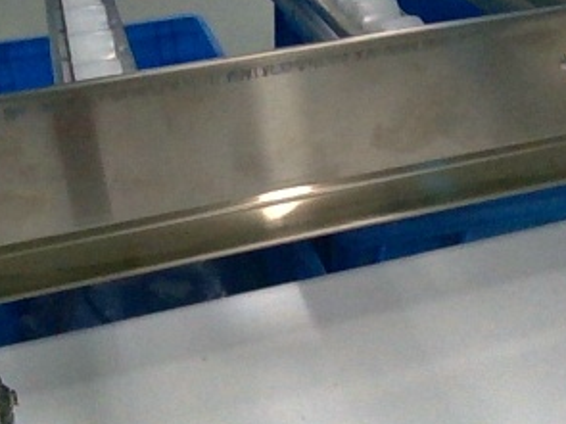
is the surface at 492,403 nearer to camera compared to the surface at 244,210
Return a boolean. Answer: false
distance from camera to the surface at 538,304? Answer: The distance from the camera to the surface at 538,304 is 0.438m.
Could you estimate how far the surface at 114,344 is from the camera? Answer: From the viewpoint of this photo, the surface at 114,344 is 0.408m away.
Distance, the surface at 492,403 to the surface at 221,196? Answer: The 3D distance between the surface at 492,403 and the surface at 221,196 comes to 0.178m.
